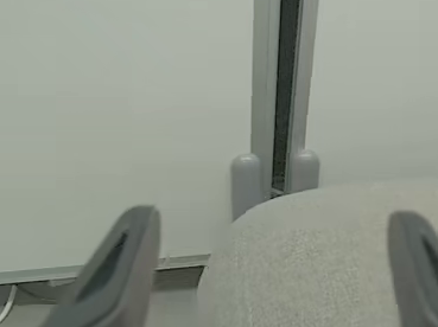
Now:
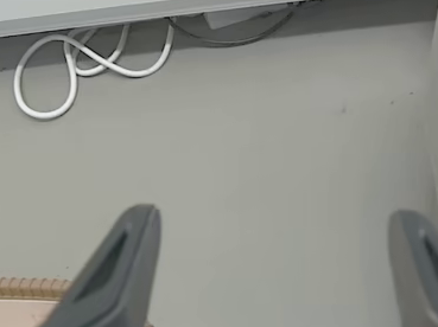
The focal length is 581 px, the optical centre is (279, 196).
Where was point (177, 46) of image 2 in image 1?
[18, 303]
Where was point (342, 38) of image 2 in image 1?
[159, 299]
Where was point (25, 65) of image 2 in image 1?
out of view
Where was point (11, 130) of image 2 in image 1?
out of view
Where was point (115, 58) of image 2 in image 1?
out of view
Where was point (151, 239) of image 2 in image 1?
on the gripper
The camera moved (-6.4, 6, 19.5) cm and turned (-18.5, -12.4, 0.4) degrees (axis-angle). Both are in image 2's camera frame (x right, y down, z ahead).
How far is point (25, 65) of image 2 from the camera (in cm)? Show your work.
Match in image 1: out of view, so can't triangulate
Estimated depth ≈ 73.9 cm
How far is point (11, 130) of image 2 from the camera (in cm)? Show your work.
Match in image 1: out of view, so can't triangulate
Estimated depth ≈ 66.4 cm
